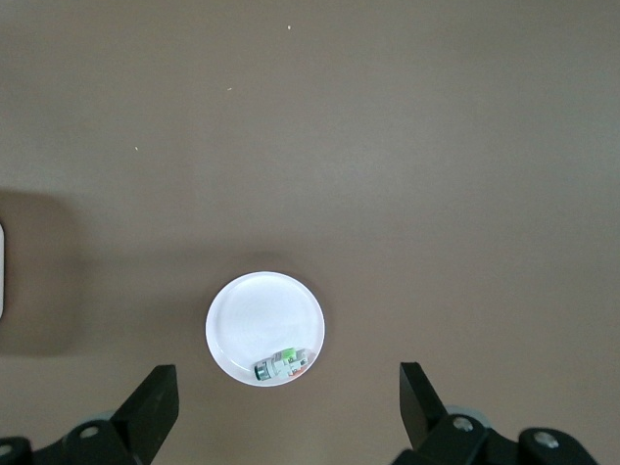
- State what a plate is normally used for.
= Holding or serving food.
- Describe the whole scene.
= A camera looks down on a plain brownish-grey surface where a round white plate holds a small white and green item. Two black gripper fingers reach in from the bottom of the view. Part of a white object shows at the left edge, with a shadow around it.
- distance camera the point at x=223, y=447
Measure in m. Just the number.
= 0.621
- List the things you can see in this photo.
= A round white plate, a small white and green tube-like item, two black gripper fingers, a plain brownish-grey surface and part of a white object at the left edge.
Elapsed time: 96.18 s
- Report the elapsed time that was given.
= The elapsed time is 96.18 s.
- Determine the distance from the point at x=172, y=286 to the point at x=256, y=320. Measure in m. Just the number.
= 0.141
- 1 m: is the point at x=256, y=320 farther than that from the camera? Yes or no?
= No.
